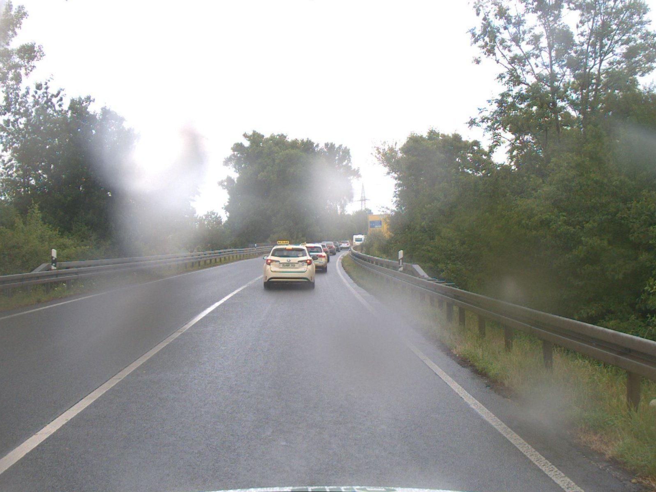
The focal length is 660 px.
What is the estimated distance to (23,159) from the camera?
31355 millimetres

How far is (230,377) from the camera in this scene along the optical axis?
757 cm

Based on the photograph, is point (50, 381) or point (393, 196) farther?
point (393, 196)

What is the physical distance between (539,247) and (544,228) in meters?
0.90

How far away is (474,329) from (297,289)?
1074cm

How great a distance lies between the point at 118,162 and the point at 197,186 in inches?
404

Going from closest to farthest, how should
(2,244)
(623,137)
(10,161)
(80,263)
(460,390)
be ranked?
1. (460,390)
2. (623,137)
3. (2,244)
4. (80,263)
5. (10,161)

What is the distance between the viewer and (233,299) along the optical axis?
18.2 meters

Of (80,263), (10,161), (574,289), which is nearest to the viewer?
(574,289)

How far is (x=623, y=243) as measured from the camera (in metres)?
10.2

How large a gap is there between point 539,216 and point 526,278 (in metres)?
2.44

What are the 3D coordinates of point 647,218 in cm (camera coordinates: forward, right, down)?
(912, 434, -35)

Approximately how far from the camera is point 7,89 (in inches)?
1260

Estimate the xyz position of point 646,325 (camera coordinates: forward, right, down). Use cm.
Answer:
(873, 414, 98)

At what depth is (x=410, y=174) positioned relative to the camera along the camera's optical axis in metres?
35.9

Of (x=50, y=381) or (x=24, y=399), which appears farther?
(x=50, y=381)

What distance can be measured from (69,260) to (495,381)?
63.9 feet

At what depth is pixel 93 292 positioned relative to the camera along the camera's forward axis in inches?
786

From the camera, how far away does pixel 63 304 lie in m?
16.0

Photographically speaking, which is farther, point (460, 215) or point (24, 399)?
point (460, 215)

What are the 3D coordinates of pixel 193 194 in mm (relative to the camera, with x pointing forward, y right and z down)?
(44049, -9009, -3251)

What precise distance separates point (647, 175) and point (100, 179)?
2593 centimetres

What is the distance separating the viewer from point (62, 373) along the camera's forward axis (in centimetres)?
772
